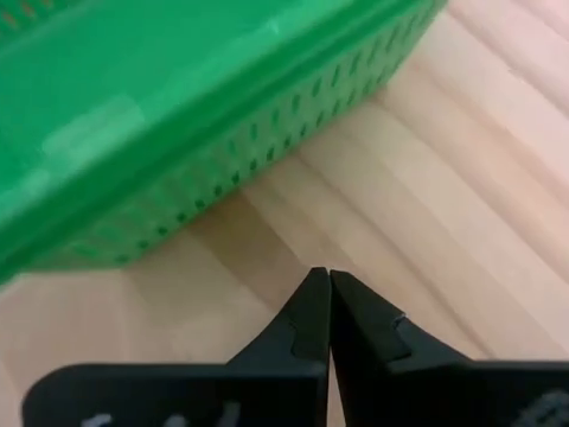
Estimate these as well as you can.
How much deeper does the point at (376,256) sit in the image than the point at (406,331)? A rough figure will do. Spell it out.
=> Seven centimetres.
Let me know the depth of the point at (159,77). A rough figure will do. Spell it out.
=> Sixteen centimetres.
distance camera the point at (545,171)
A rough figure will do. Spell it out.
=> Fourteen centimetres.
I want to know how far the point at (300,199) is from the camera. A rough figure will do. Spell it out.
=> Fourteen centimetres.
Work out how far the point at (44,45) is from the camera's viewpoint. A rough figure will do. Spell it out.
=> Sixteen centimetres.
